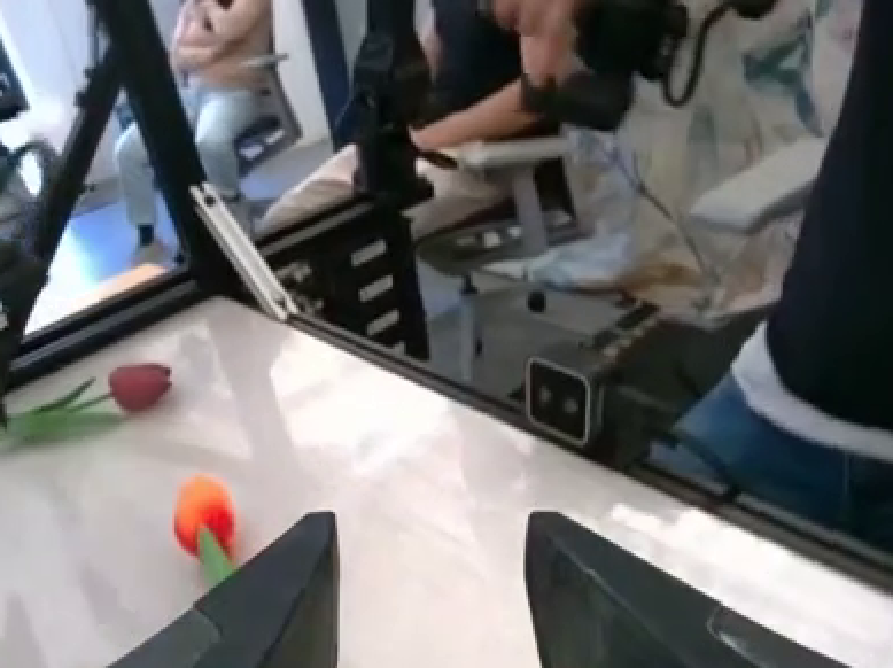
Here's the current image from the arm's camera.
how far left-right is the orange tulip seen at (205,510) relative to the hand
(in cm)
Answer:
9.5 centimeters to the left.
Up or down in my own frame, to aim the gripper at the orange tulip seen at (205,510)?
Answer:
Down.
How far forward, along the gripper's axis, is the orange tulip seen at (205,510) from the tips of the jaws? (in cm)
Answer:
25.8 centimeters.
